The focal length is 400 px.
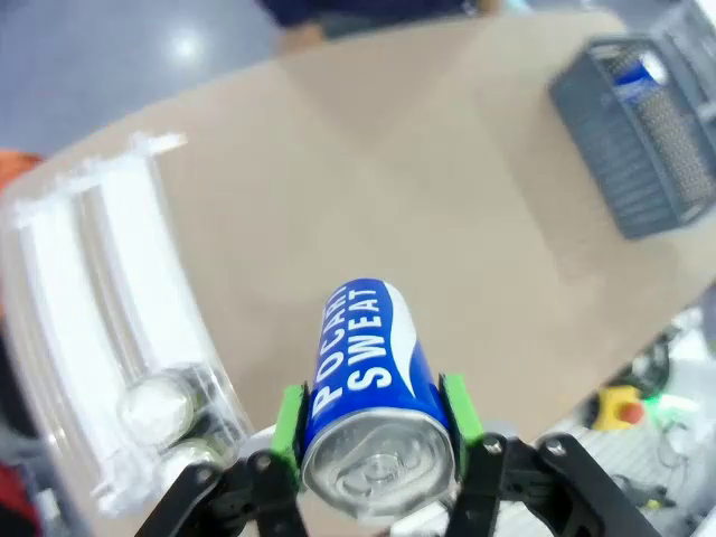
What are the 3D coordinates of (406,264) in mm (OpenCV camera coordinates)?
(47, -28, 462)

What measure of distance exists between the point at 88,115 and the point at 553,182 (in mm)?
1616

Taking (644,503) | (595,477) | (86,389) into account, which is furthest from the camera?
(644,503)

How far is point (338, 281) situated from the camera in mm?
446

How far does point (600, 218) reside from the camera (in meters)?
0.525

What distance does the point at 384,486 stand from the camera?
0.384 ft

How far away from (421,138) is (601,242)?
30.1cm

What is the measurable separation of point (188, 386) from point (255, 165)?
27.7cm

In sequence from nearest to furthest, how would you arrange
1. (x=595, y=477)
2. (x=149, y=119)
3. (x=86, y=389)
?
(x=595, y=477) < (x=86, y=389) < (x=149, y=119)

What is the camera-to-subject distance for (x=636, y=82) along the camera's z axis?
487 millimetres

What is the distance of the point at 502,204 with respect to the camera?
1.631 feet

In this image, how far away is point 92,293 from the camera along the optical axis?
391 millimetres

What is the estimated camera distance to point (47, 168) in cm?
39.7

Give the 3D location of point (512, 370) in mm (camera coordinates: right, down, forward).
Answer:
(181, 100, 468)

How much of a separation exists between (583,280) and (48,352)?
0.695m

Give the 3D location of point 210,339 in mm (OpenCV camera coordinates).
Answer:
(-166, 54, 411)

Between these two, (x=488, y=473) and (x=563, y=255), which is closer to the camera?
(x=488, y=473)

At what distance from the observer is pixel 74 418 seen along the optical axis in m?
0.368

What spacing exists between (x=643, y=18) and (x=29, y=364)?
3280mm

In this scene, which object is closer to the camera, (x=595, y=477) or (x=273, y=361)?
(x=595, y=477)

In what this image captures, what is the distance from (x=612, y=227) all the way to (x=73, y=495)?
0.822 meters

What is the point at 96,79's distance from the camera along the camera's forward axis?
1.249m
